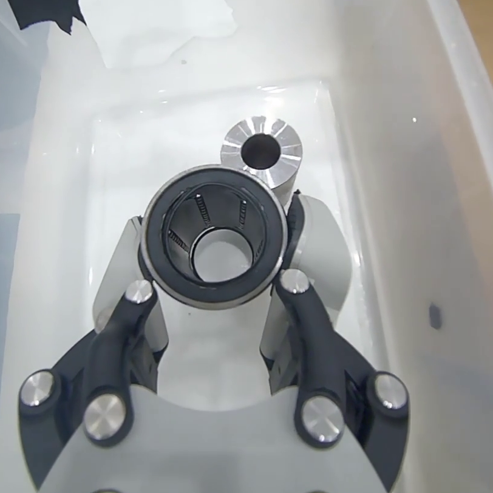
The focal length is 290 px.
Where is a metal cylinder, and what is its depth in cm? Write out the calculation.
Position in the image: (259, 146)
Edge pixels: (231, 128), (297, 172)
Size in pixels = √((297 - 231)² + (172 - 128)²) = 79 px
Actual size ≈ 3.8 cm
Depth = focal length × actual size / size in pixels = 290 × 3.8 / 79 = 13.9 cm
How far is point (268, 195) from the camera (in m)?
0.106
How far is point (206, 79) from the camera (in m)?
0.189
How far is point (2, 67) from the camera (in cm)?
13.8
